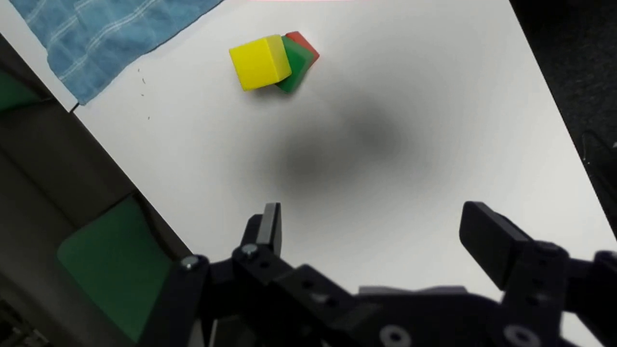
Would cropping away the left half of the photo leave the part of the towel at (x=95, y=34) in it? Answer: no
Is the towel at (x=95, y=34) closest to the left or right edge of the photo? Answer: left
